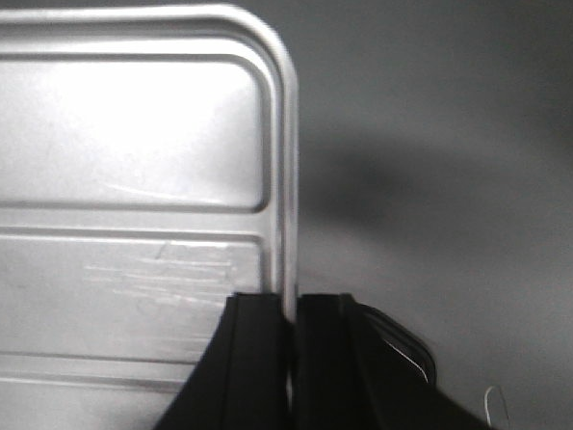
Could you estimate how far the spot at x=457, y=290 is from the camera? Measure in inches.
39.1 inches.

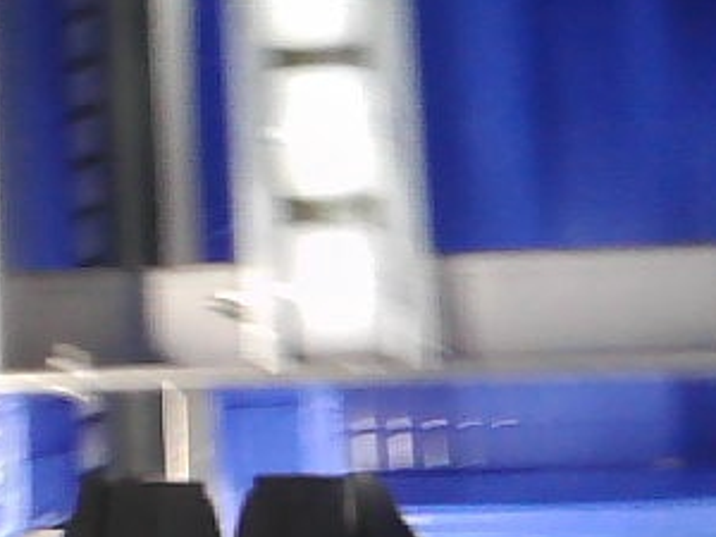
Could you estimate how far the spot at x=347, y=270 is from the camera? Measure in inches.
10.5 inches.

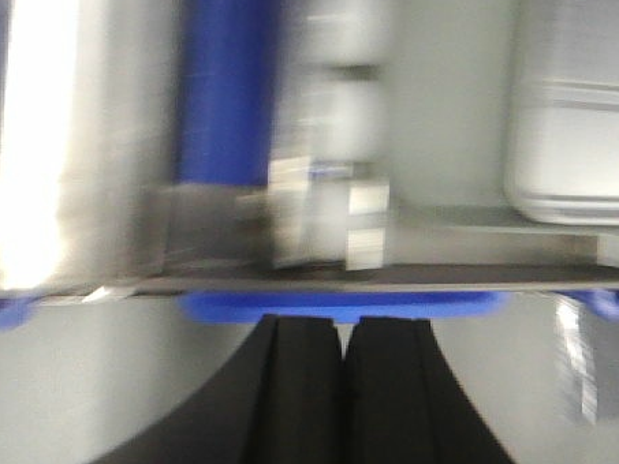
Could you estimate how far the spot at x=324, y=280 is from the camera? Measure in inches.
11.2 inches.

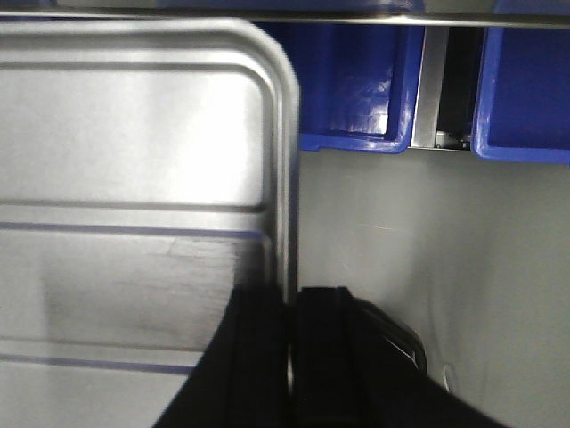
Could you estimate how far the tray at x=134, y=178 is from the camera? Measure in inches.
4.3 inches.

